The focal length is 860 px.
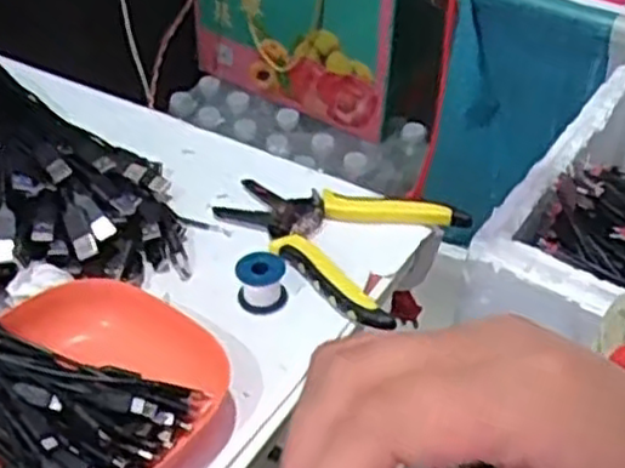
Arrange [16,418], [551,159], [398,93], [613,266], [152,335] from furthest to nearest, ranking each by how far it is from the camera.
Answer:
[398,93] > [551,159] > [613,266] > [152,335] > [16,418]

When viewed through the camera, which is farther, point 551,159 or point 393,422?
point 551,159

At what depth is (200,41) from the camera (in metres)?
1.282

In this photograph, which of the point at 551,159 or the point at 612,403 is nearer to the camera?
the point at 612,403

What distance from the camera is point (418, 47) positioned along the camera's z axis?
107.5 centimetres

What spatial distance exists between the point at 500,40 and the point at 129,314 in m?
0.529

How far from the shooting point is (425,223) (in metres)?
0.583

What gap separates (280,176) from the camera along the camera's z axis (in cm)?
63.3

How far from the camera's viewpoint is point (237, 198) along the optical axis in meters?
0.605

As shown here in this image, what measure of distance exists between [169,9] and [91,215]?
623 millimetres

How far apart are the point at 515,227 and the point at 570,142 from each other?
115mm

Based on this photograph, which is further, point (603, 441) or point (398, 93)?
point (398, 93)

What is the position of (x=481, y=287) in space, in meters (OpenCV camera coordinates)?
(0.120, 0.038, 0.608)

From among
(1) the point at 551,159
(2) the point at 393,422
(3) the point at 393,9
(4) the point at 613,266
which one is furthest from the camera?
(3) the point at 393,9

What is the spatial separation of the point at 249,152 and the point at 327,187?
2.97 inches

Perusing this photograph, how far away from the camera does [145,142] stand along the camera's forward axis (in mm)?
659

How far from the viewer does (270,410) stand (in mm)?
471

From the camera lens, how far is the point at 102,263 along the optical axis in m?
0.537

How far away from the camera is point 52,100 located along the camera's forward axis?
69.4cm

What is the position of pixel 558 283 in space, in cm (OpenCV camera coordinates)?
(16.6, 3.3, 57.6)

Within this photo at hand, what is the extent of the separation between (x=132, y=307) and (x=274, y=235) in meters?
0.117

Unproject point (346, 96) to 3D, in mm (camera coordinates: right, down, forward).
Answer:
(45, -182, 1138)

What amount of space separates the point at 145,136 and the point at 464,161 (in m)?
0.423
